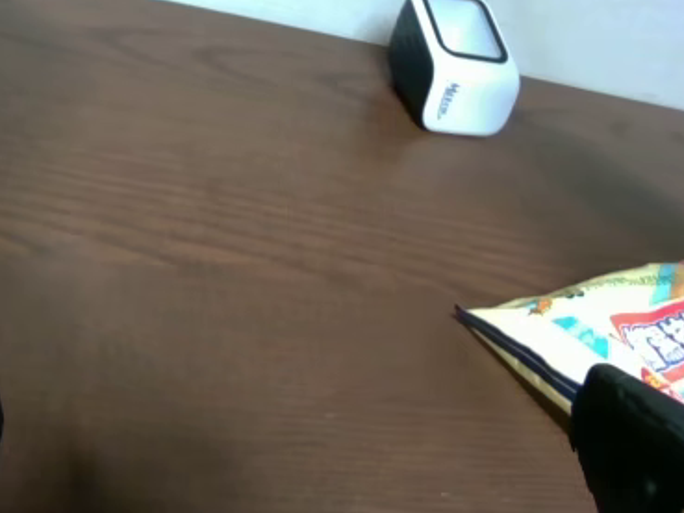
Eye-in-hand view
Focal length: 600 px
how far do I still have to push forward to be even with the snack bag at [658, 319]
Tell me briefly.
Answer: 20.1 centimetres ahead.
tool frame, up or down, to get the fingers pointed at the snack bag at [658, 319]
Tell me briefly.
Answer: It's down in the gripper's frame.
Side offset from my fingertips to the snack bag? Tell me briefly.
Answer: 21.5 centimetres right, roughly.
